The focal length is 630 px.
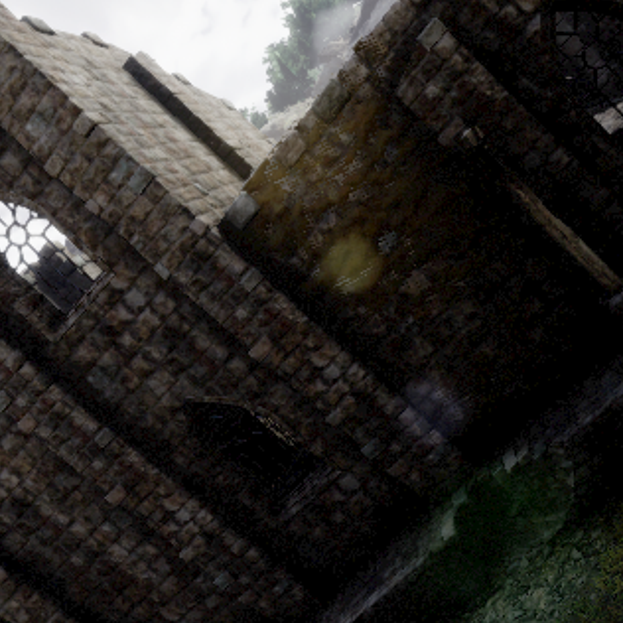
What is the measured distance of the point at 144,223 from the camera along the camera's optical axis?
1218cm

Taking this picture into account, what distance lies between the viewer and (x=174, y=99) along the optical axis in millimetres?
16572

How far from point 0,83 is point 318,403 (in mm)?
8096

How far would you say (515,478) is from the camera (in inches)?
446

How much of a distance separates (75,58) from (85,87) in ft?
8.08

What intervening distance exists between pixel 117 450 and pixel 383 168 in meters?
7.92

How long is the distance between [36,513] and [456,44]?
13168 mm

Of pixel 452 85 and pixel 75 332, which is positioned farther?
pixel 75 332

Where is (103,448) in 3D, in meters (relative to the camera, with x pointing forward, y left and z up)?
(13.57, 4.22, -2.85)

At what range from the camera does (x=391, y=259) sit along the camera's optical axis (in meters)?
11.7

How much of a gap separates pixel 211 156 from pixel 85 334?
5.59 m

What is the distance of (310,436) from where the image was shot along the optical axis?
13.0 meters

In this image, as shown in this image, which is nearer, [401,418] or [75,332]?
[401,418]

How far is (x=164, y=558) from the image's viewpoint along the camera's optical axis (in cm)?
1459

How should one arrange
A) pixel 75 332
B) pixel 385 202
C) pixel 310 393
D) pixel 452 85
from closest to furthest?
pixel 452 85
pixel 385 202
pixel 310 393
pixel 75 332

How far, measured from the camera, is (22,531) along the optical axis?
15.1m

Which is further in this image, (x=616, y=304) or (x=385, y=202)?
(x=385, y=202)

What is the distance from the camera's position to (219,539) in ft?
45.0

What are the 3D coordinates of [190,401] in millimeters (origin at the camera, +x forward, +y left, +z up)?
(13336, 2430, -1861)

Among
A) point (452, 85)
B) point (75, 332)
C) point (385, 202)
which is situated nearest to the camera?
point (452, 85)

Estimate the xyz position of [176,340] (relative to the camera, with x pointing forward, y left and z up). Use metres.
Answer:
(13.01, 2.63, -0.59)

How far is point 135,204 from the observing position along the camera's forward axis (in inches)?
477

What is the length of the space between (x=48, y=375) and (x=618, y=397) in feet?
35.7
